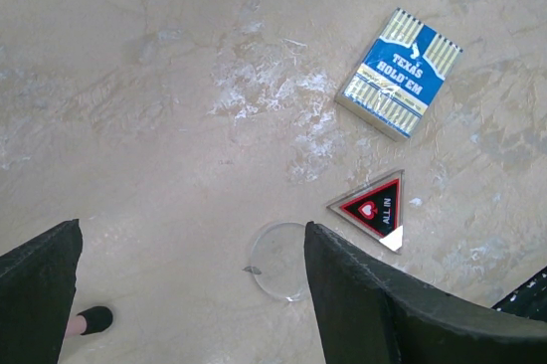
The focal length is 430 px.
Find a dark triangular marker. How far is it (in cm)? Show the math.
Position in the image: (368, 206)
Edges: (332, 209), (400, 210)
Size in pixels = sqrt((400 - 332)^2 + (210 - 209)^2) = 68 px
True size: about 5.7 cm
Depth = focal length * true size / size in pixels = 430 * 5.7 / 68 = 36.0 cm
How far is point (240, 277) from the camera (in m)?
0.351
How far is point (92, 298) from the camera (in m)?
0.347
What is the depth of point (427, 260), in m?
0.357
